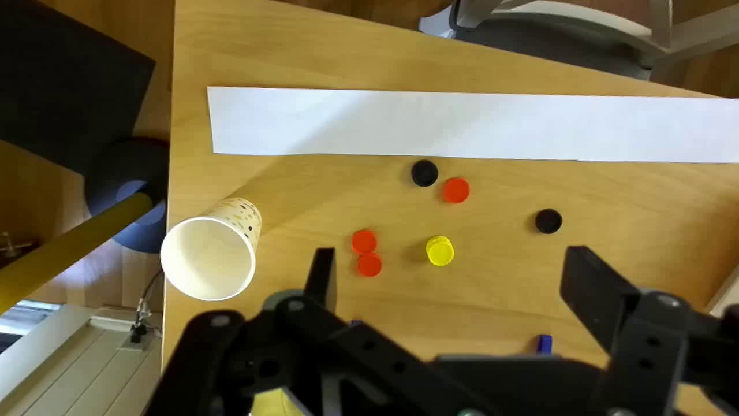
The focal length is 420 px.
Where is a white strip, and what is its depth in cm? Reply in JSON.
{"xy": [462, 123], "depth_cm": 48.6}
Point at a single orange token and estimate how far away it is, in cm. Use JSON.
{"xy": [455, 189], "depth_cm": 50.6}
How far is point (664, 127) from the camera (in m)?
0.50
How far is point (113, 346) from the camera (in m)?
1.29
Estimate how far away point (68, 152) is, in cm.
124.9
